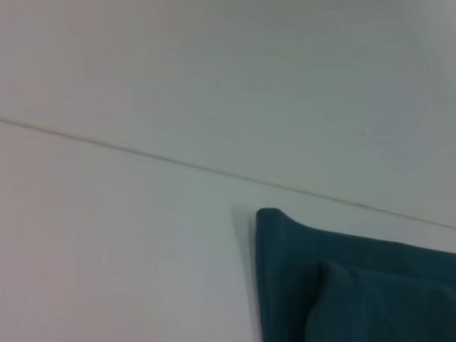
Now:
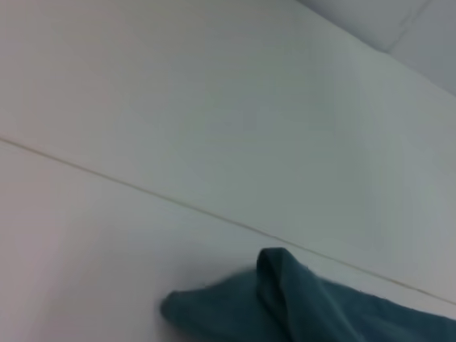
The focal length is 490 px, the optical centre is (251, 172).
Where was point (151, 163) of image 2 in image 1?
[244, 149]
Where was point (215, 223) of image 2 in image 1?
[318, 203]
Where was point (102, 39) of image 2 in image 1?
[181, 35]
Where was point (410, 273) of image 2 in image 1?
out of view
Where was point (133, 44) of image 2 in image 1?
[211, 35]
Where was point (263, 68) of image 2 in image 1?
[348, 38]
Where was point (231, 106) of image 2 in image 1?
[318, 81]
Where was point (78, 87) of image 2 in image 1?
[164, 84]
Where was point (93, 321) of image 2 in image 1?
[207, 314]
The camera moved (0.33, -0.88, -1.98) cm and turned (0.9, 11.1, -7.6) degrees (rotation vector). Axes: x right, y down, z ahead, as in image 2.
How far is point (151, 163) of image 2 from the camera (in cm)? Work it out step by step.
Same point in image 1: (244, 149)
Lens distortion: small
Corrected for the turn = (244, 149) rotated by (-0.9, -11.1, 7.6) degrees = (151, 149)
Shift in y = 149 - 163 = -14 px
Pixels from centre = 149 - 172 = -23 px
Depth = (focal length * move down - pixels from centre * move ahead) / shift = (490 * (-0.88) - (-23) * (-1.98)) / (-14) = (-431.2 - 45.54) / (-14) = -476.74 / (-14) = 34.1 cm
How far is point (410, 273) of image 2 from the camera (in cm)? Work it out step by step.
Same point in image 1: out of view, so can't triangulate
Estimated depth ≈ 43.7 cm
